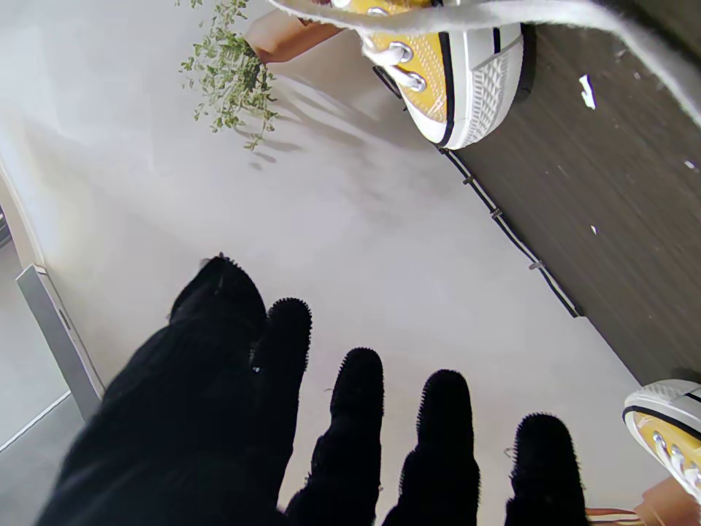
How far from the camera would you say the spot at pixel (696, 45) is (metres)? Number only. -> 0.11
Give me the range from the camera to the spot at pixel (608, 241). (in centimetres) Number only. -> 24
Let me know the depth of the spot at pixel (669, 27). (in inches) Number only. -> 4
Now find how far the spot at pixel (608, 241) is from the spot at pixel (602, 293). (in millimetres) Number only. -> 92
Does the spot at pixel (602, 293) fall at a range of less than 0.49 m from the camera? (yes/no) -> Yes.
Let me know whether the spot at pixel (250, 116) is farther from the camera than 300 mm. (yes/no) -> Yes.
